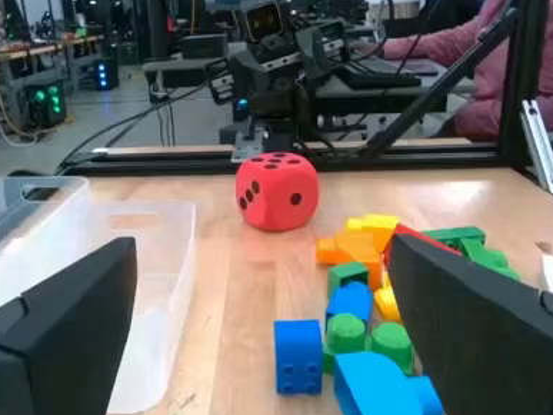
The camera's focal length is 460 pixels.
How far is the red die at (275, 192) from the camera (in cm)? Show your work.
Physical size ~ 10.1 cm
Opposite edges: (236, 192), (317, 192)
Size in the image = 317 - 236 = 81 px
Depth = focal length * physical size / size in the image = 460 * 10.1 / 81 = 57.4 cm
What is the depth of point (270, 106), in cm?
72.5
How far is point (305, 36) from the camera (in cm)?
56.0
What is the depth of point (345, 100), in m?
1.09
